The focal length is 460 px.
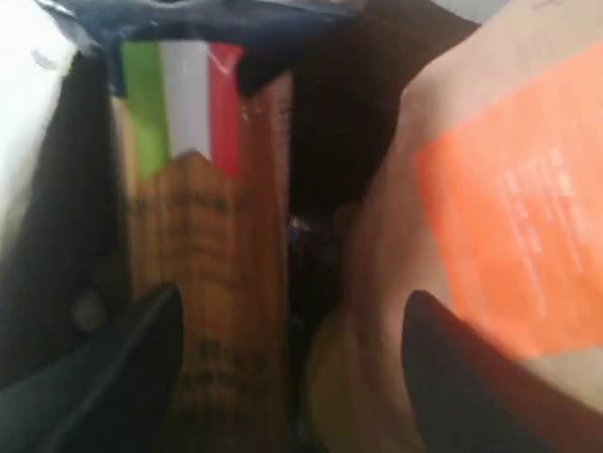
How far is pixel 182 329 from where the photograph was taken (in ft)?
0.339

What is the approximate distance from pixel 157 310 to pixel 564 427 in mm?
76

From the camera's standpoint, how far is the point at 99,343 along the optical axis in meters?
0.087

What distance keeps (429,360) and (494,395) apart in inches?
0.85

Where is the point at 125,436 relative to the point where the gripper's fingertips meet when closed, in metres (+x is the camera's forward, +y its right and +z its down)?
(-0.046, -0.027, 0.005)

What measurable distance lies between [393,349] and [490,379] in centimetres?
6.1

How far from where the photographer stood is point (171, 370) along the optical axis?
0.319 ft

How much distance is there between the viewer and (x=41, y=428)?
0.060 m

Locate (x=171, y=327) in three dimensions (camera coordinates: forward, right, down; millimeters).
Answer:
(99, -27, 26)

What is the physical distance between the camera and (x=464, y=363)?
0.283ft

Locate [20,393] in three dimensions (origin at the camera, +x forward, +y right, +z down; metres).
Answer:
(0.070, -0.042, 0.028)

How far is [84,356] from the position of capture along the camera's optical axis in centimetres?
8.3

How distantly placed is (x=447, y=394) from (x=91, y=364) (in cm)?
6.4

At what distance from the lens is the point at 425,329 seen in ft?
0.330

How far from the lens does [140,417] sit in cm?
8.1

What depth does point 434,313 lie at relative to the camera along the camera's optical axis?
0.350 feet

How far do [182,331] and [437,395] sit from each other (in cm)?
5.5

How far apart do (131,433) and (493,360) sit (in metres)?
0.066

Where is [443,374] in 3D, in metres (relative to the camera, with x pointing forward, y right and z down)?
(0.090, 0.027, 0.032)
